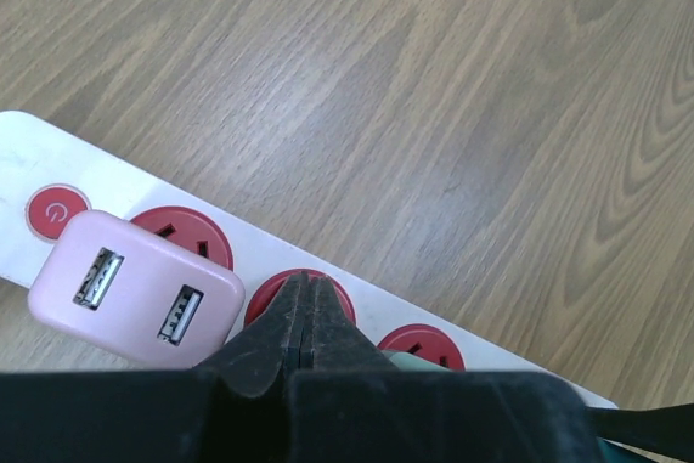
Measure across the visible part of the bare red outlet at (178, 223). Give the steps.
True size ≈ 2.6 cm
Endpoints: (150, 210), (230, 248)
Size in pixels = √((230 − 150)² + (248 − 210)²) = 89 px
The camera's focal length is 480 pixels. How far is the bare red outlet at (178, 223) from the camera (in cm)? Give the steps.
Depth = focal length × true size / size in pixels = 480 × 2.6 / 89 = 14.0 cm
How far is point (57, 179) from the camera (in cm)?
13.5
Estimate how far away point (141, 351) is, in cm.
9.7
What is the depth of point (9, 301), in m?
0.157
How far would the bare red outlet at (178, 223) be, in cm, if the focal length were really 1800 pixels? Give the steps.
Depth = focal length × true size / size in pixels = 1800 × 2.6 / 89 = 52.6 cm
